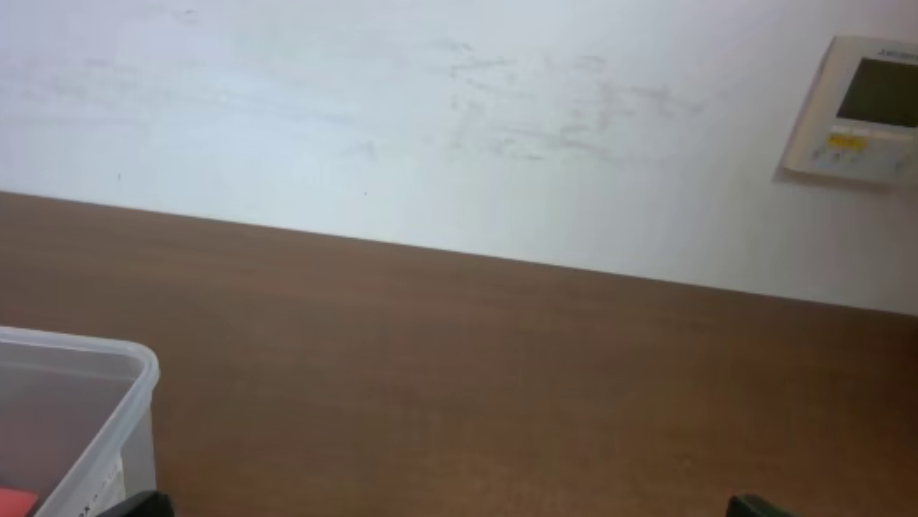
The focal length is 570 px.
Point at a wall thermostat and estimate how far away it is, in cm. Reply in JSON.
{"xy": [892, 84], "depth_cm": 54.0}
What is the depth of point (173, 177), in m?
0.605
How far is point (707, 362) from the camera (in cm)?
49.5
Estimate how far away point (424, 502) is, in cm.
31.9
